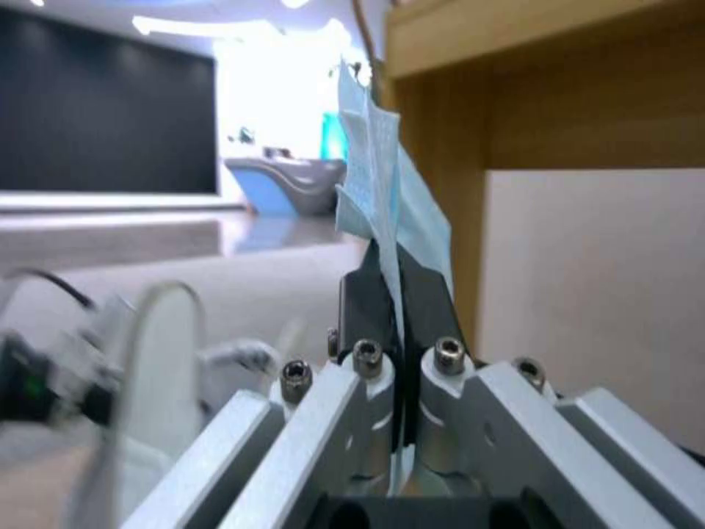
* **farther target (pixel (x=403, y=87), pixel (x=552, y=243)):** pixel (x=552, y=243)
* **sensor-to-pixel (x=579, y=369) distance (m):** 0.979
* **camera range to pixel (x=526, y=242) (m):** 1.080
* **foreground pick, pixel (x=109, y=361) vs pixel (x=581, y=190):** pixel (x=109, y=361)
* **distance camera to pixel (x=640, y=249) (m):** 0.861
